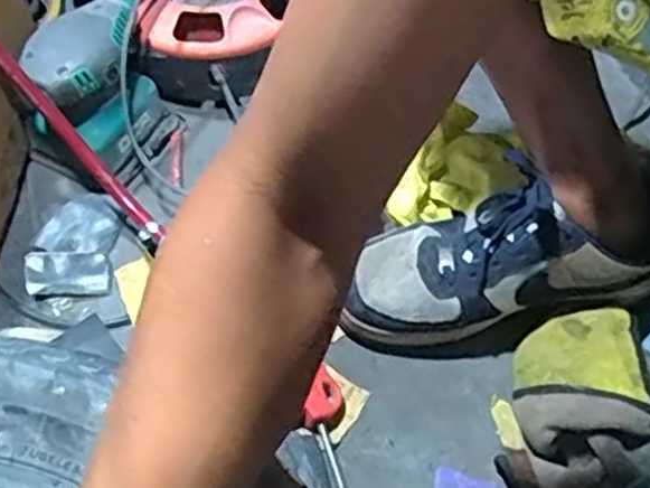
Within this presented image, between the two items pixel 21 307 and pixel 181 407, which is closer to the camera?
pixel 181 407

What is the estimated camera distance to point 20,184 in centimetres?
67.2

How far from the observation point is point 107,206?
66.0cm

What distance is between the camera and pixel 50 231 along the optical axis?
633 millimetres

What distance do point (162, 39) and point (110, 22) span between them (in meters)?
0.068

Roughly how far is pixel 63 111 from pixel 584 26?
1.244 ft

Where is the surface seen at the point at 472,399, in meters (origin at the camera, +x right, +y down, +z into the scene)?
(0.110, 0.116, 0.593)

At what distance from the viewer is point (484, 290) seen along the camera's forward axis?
22.87 inches

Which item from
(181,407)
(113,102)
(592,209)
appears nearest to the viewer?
(181,407)

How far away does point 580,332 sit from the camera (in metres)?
0.586

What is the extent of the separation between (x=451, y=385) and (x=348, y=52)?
0.387 m

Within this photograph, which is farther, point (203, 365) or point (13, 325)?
point (13, 325)

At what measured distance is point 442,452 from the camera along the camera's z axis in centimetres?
56.8

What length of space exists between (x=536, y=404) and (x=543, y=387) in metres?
0.013

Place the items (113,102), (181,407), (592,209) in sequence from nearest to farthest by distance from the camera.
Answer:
(181,407) → (592,209) → (113,102)

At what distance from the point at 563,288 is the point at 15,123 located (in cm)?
44.9

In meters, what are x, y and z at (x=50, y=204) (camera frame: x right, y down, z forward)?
(-0.235, -0.034, 0.661)

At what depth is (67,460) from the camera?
412 mm

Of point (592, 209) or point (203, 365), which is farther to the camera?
point (592, 209)

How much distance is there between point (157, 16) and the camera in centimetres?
67.9

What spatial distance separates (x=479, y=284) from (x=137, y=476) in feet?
1.121

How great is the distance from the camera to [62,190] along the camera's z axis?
67.6 cm

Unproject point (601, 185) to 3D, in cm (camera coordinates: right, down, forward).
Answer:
(19.2, -4.1, 55.8)
